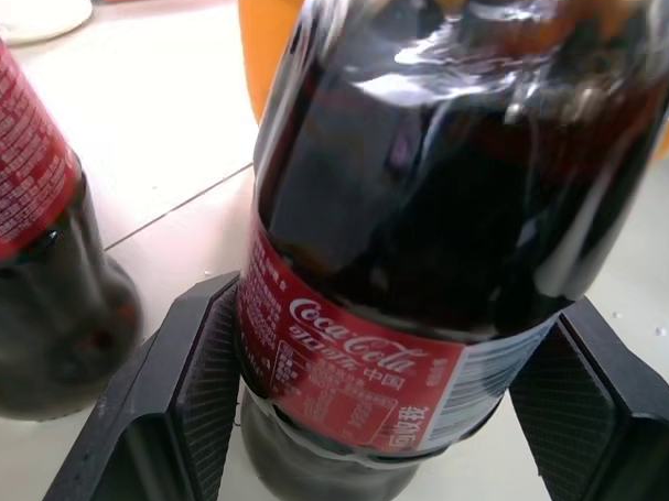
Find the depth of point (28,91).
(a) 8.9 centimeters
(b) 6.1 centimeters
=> a
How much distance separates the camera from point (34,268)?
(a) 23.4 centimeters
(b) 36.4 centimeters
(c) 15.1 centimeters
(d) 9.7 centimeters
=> d
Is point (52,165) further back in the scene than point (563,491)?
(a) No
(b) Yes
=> b
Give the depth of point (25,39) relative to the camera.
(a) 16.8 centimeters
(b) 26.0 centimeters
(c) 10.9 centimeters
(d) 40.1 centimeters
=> b
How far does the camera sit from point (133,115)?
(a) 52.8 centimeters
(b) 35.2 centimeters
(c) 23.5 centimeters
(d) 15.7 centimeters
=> c
